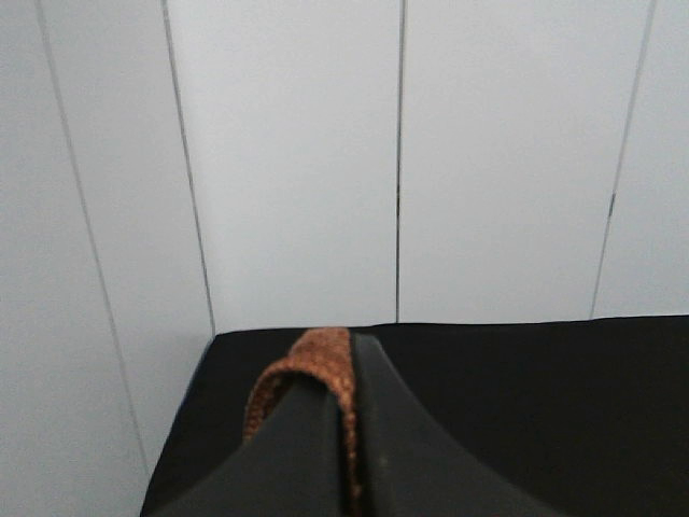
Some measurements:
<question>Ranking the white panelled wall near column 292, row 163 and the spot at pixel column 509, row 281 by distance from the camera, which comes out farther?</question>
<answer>spot at pixel column 509, row 281</answer>
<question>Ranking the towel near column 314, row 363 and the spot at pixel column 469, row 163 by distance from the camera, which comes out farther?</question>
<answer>spot at pixel column 469, row 163</answer>
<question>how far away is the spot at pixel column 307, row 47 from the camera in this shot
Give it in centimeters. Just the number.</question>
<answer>84.1</answer>
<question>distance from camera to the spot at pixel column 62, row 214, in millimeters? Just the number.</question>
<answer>533</answer>
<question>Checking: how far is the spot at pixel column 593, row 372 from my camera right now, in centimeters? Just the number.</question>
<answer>94.7</answer>
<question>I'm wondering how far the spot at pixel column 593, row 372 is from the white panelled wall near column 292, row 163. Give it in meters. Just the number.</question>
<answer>0.647</answer>
